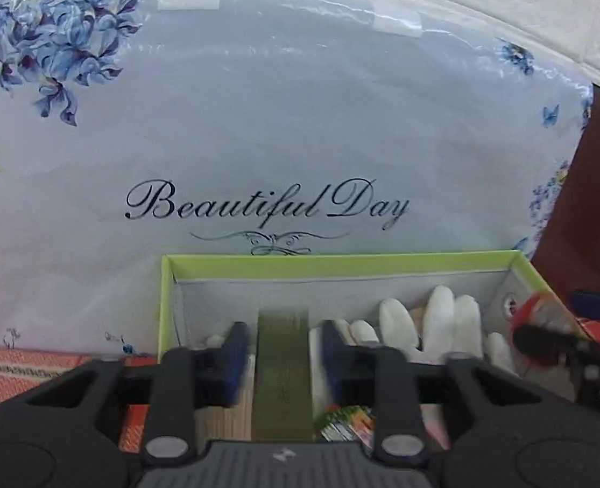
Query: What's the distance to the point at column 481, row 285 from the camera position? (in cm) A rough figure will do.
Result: 31 centimeters
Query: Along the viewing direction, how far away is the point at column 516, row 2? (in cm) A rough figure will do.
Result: 21 centimeters
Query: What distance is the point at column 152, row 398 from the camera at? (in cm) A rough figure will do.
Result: 7 centimeters
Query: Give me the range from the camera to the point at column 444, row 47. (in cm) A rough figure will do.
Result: 20 centimeters
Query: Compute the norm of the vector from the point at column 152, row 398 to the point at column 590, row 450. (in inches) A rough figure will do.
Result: 3 inches
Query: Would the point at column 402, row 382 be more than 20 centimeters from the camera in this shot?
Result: nope
